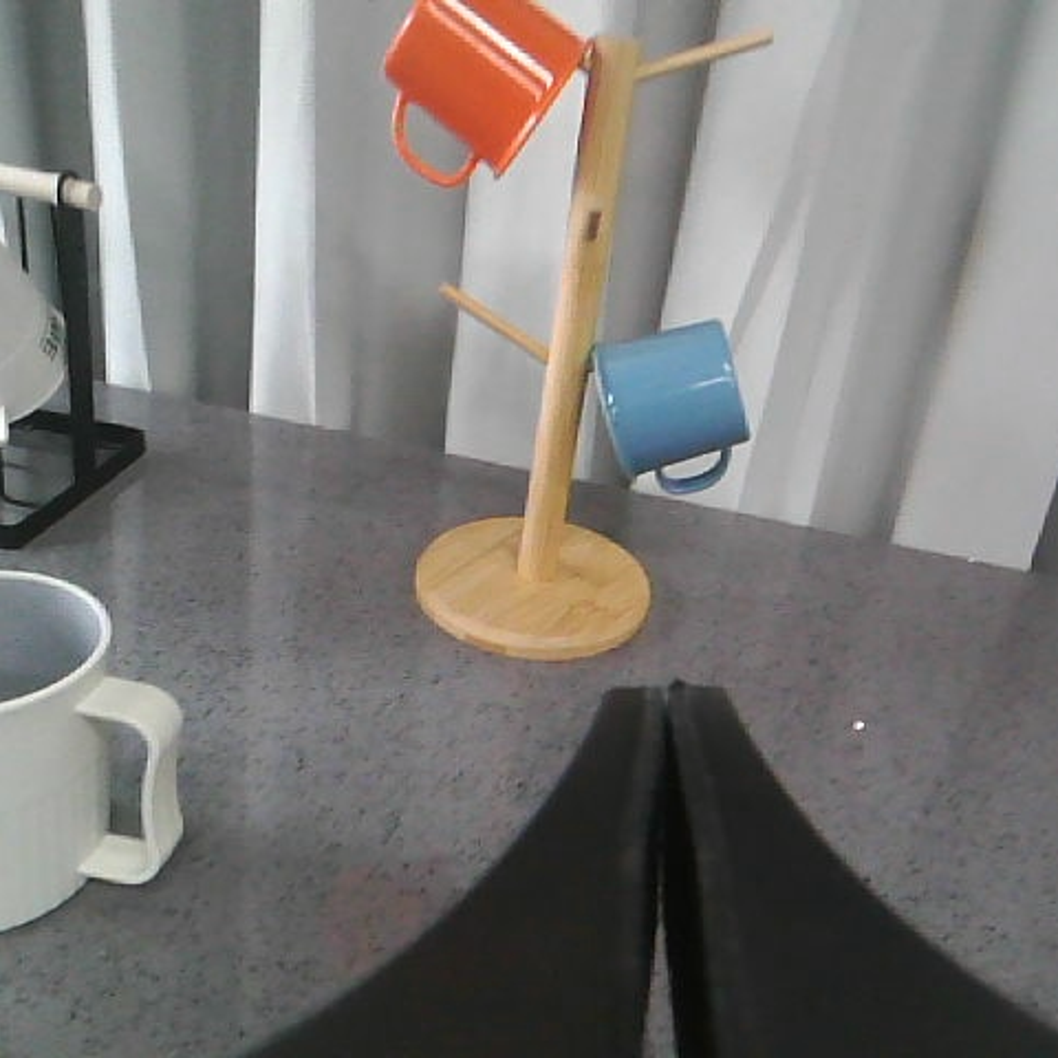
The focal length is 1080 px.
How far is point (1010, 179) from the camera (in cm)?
62.8
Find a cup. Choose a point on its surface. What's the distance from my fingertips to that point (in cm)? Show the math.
Where the fingertips would meet: at (681, 799), depth ≈ 11.7 cm
Cup: at (42, 699), depth ≈ 33.3 cm
Ahead = object depth - fingertip depth = 33.3 - 11.7 = 21.6 cm
Right of the fingertips ≈ -19.4 cm
Down from the fingertips ≈ 2.7 cm
Straight-line distance = √(ahead² + right² + down²) = √(21.6² + (-19.4)² + 2.7²) = 29.2 cm
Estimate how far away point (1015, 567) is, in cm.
73.5
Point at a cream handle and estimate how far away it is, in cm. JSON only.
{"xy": [126, 860], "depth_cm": 38.4}
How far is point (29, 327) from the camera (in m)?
0.534
